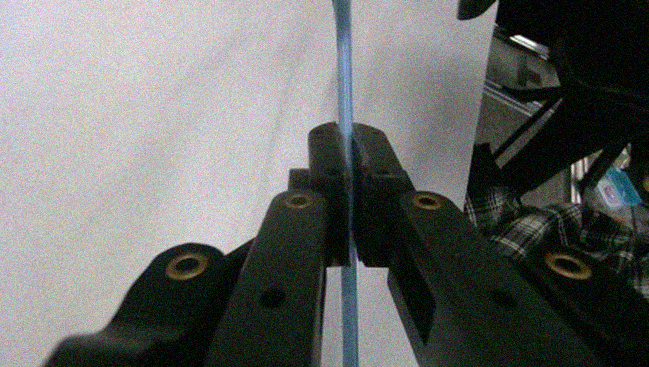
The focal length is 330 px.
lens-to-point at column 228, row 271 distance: 6.5 cm
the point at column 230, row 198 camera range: 25.8 cm
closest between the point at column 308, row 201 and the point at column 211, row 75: The point at column 308, row 201
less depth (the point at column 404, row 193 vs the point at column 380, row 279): The point at column 404, row 193
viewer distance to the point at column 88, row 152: 24.4 cm
